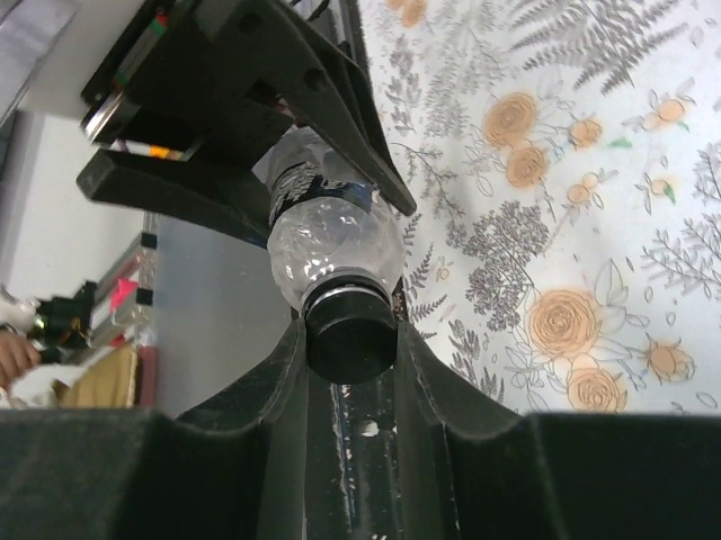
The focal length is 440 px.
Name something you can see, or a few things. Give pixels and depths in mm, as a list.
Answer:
- black cap (352, 331): 135 mm

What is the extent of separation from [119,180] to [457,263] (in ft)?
0.718

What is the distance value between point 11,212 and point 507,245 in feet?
7.722

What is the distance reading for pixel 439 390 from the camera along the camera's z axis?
87mm

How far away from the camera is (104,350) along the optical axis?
918mm

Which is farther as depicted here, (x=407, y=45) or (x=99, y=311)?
(x=99, y=311)

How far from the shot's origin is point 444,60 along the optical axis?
1.193ft

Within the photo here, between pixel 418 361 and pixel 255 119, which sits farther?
pixel 255 119

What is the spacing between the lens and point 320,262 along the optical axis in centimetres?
15.5

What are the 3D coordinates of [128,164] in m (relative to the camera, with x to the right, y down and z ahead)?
(-0.088, -0.042, 0.166)

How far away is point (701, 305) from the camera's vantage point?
208 mm

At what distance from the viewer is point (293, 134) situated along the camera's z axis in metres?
0.231

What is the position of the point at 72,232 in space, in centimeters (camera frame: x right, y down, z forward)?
(-136.7, -20.2, 207.9)

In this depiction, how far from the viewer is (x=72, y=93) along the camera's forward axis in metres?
0.155

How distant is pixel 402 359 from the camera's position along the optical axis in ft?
0.365

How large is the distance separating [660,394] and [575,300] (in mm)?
62

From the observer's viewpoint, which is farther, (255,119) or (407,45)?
(407,45)

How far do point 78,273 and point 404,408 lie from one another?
2.330 meters
